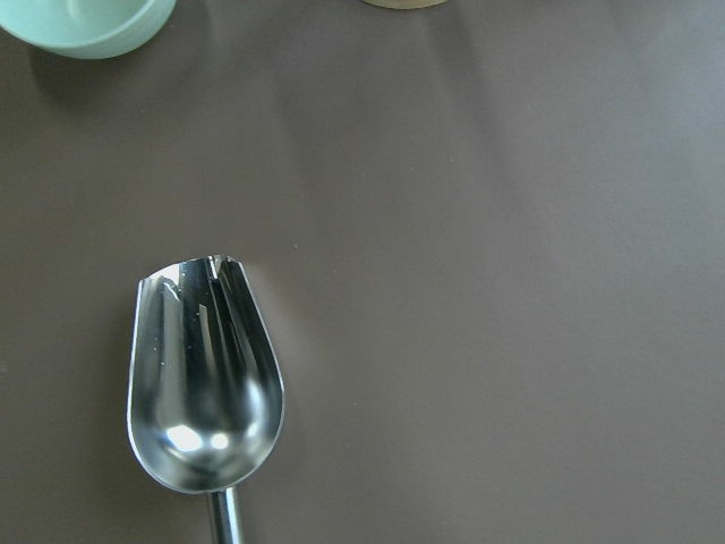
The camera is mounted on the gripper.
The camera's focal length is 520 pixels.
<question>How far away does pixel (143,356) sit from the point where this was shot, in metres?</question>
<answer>0.343 metres</answer>
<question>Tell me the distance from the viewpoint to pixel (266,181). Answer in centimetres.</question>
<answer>36.4 centimetres</answer>
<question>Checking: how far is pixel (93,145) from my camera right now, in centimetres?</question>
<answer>37.2 centimetres</answer>
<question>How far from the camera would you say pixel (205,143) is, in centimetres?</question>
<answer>36.8 centimetres</answer>
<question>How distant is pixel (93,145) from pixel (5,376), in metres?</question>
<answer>0.173 metres</answer>
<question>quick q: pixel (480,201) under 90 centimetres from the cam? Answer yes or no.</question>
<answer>yes</answer>
